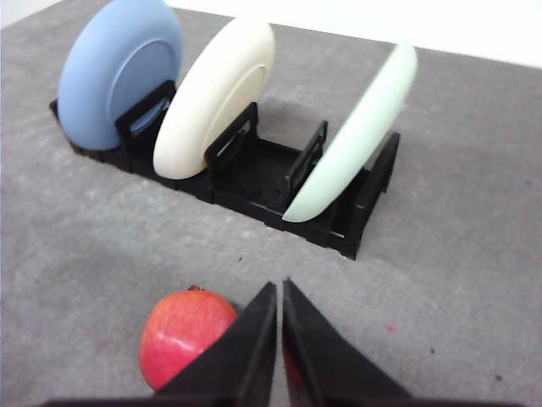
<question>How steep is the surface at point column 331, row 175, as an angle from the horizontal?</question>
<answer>83°</answer>
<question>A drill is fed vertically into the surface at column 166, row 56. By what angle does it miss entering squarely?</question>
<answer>69°</answer>
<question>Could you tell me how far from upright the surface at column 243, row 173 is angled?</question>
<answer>87°</answer>
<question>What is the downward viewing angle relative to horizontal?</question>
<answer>48°</answer>
